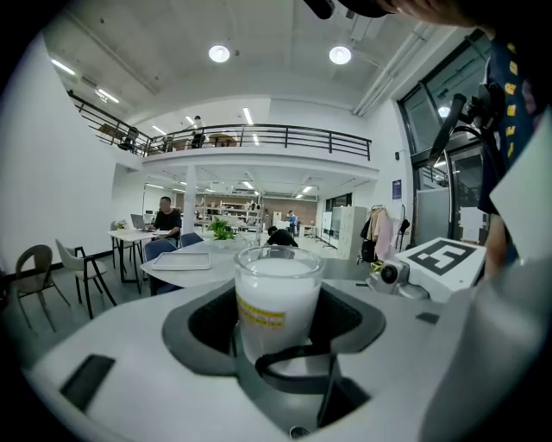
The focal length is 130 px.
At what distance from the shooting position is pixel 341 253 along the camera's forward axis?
4256 mm

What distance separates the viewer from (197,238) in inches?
58.99

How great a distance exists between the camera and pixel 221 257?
1.01 meters

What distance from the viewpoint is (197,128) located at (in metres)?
3.35

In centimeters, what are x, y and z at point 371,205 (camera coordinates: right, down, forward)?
(287.8, -39.5, 341.4)

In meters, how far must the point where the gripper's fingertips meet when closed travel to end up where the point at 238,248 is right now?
1.32

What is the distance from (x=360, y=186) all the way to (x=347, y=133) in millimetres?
1849

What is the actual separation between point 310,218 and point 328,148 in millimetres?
4329

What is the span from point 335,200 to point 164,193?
33.234 feet

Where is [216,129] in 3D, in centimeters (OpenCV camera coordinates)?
(-190.4, -288.1, 352.2)

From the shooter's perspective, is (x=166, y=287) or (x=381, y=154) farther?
(x=381, y=154)

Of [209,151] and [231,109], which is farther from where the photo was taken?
[231,109]

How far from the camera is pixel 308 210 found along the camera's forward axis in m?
7.12

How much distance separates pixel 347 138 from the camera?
3.31 m

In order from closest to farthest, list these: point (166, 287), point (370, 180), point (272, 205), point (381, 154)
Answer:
point (166, 287) < point (381, 154) < point (370, 180) < point (272, 205)

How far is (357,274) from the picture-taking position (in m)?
2.59

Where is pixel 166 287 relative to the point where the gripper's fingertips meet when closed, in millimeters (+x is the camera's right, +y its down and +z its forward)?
(-953, 549, 735)

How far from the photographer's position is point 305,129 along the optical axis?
331.5 cm

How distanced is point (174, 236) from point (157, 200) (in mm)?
7130

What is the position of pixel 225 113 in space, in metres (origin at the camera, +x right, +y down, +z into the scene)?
(-2.320, -4.830, 4.838)

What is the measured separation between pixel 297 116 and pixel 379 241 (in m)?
4.16

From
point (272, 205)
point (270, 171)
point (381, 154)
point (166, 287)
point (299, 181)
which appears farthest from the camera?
point (272, 205)

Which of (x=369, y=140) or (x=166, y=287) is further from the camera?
(x=369, y=140)

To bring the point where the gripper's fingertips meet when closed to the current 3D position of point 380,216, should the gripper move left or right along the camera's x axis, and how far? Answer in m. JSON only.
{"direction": "right", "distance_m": 2.332}

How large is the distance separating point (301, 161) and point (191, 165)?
3.14 metres

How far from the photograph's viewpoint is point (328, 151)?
3340 mm

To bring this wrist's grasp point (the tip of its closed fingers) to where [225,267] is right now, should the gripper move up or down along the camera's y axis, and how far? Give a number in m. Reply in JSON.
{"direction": "down", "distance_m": 0.292}
